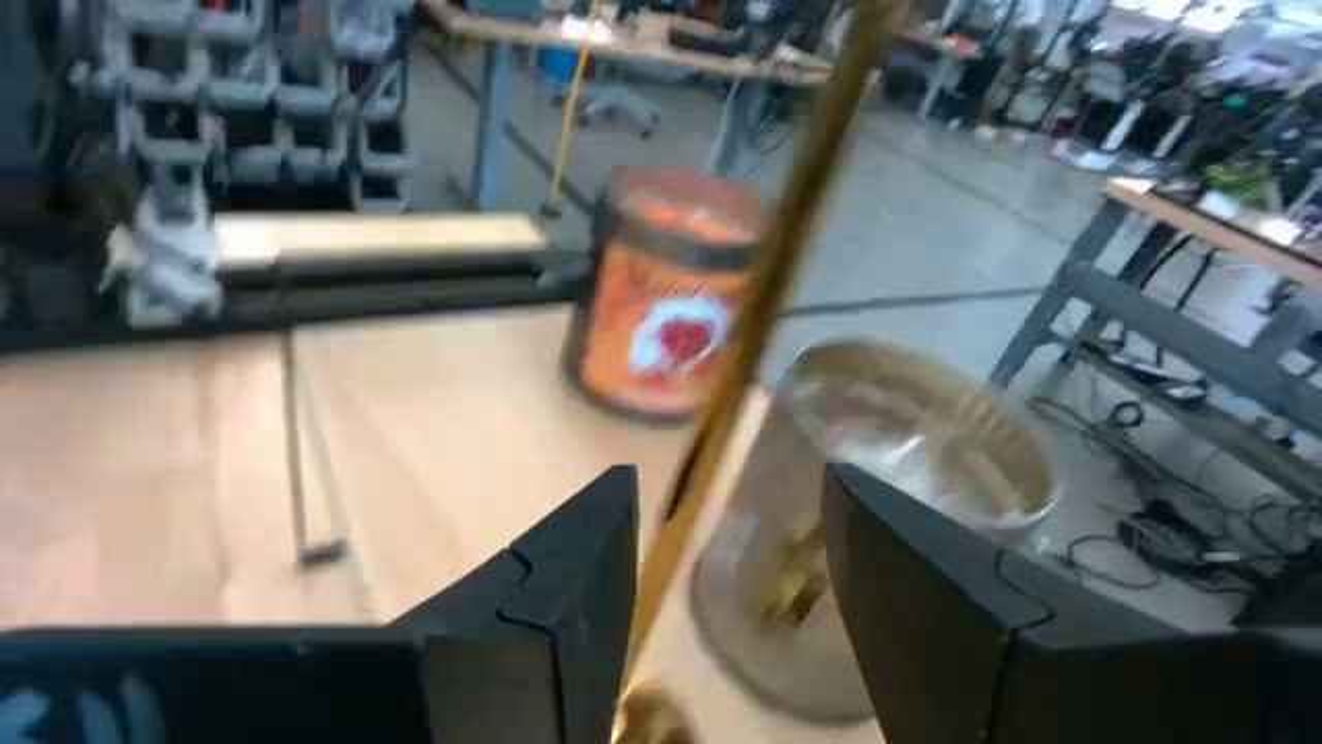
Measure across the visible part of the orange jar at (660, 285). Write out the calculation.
True size ~ 10.3 cm
Endpoints: (628, 411), (690, 171)
Size in pixels = sqrt((690 - 628)**2 + (411 - 171)**2) = 248 px
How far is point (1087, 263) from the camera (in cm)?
221.8
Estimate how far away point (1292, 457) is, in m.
2.025
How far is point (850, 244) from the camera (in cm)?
327.4
